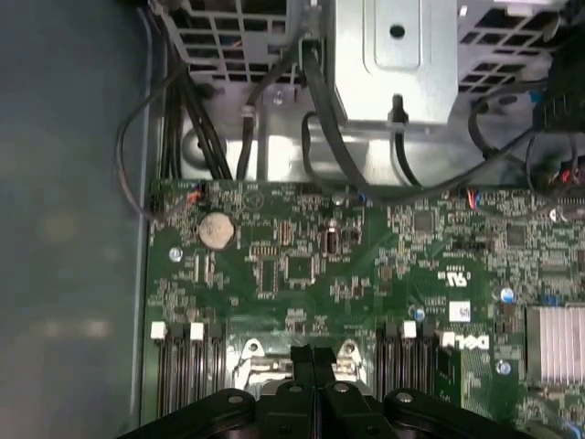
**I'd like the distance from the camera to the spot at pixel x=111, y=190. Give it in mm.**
170 mm.

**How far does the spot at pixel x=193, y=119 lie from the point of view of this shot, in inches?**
8.8 in.

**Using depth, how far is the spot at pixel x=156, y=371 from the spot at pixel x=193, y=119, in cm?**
15.1 cm.

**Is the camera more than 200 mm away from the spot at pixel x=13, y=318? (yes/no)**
No.

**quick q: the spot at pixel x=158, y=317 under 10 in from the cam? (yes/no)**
Yes.

